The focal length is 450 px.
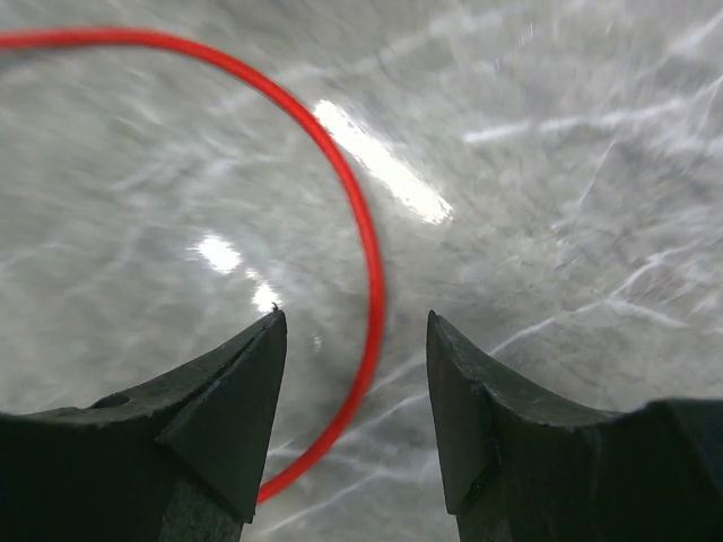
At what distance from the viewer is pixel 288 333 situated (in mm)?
185

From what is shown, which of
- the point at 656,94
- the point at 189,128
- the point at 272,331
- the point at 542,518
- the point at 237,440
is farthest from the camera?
the point at 189,128

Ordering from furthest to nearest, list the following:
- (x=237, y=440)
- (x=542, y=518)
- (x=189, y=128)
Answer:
1. (x=189, y=128)
2. (x=237, y=440)
3. (x=542, y=518)

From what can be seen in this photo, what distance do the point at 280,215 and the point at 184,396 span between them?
116 mm

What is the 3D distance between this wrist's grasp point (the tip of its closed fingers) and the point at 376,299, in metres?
0.03

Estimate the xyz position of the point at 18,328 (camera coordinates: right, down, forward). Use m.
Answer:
(-0.159, 0.027, 0.200)

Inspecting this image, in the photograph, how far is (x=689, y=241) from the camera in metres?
0.17

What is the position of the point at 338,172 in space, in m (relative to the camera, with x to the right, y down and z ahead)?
(-0.012, -0.038, 0.175)

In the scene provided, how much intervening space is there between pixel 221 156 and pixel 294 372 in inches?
3.75

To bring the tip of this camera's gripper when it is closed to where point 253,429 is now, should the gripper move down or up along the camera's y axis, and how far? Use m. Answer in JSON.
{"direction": "down", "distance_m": 0.021}

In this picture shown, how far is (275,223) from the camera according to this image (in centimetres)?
18.4

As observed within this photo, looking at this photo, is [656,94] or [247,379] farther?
[656,94]

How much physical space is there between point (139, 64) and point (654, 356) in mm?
241

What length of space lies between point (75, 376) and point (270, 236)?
111 millimetres

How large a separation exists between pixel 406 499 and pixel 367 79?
6.77 inches

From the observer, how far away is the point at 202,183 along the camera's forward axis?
187 millimetres

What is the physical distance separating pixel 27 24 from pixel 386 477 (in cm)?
24.9

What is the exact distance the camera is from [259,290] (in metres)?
0.19

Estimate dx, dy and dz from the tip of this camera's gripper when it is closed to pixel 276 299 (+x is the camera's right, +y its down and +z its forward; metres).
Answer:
(-0.034, -0.005, 0.036)

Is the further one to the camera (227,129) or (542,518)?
(227,129)

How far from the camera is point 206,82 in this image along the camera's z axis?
0.607ft

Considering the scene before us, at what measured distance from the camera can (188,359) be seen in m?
0.19

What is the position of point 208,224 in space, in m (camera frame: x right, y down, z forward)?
(-0.068, -0.019, 0.187)

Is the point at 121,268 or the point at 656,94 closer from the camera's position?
the point at 656,94

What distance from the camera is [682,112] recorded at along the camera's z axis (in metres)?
0.17

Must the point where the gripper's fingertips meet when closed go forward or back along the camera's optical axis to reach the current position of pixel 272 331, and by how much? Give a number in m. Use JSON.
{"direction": "back", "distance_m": 0.023}

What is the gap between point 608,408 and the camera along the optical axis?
0.17m
